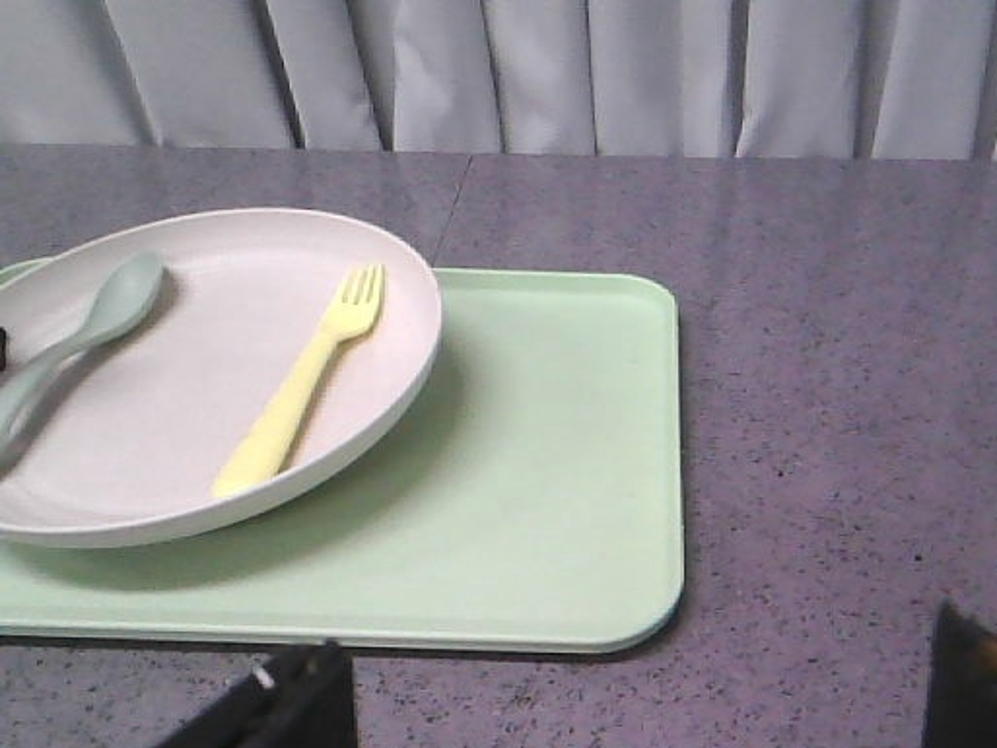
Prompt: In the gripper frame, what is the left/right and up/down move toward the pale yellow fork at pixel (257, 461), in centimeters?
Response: Left by 16.0cm, down by 8.2cm

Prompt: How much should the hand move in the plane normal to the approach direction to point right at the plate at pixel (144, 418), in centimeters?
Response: Left by 22.2cm, down by 7.4cm

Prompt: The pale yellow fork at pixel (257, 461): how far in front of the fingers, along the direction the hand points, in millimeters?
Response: 287mm

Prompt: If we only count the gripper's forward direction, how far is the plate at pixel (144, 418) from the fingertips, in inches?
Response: 12.6in

